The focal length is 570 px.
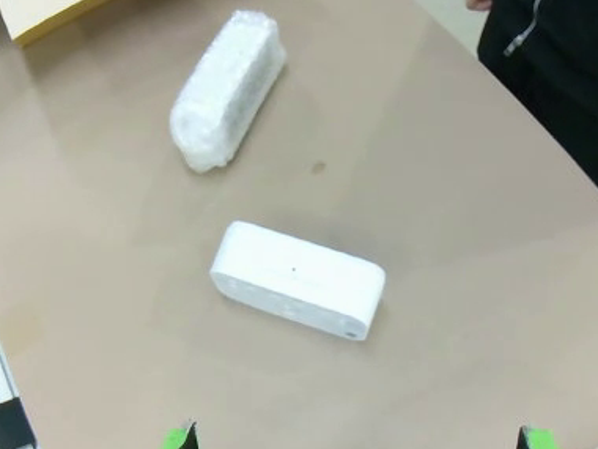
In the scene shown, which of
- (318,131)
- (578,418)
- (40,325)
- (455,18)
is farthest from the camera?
(455,18)

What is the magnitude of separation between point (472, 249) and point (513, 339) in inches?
3.67

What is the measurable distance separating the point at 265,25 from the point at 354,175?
17.8 centimetres

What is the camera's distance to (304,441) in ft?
1.444

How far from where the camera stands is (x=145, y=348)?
1.584ft

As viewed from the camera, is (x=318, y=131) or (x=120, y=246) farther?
(x=318, y=131)

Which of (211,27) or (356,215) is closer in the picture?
(356,215)

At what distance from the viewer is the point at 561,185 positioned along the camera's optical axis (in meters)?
0.550

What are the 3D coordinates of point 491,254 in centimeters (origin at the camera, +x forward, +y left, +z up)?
(51.4, -18.0, -2.6)

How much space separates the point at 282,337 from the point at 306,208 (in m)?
0.129

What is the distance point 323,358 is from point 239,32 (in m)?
0.327

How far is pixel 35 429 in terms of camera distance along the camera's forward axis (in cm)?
44.9

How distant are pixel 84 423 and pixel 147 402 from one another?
0.200 feet

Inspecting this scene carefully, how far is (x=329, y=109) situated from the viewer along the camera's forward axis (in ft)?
1.975

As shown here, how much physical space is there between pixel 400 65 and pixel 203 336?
1.217 feet

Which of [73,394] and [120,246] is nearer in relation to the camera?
[73,394]

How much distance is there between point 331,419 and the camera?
0.448 m

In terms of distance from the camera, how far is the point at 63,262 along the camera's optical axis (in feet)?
1.729

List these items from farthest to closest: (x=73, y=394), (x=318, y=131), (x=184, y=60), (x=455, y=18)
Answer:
(x=455, y=18)
(x=184, y=60)
(x=318, y=131)
(x=73, y=394)

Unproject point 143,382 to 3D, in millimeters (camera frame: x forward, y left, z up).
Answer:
(469, 135, -134)

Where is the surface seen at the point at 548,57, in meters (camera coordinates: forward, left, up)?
(0.638, -0.302, 0.211)

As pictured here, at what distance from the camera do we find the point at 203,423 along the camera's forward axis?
451 mm

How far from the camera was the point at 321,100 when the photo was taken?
1.996 ft
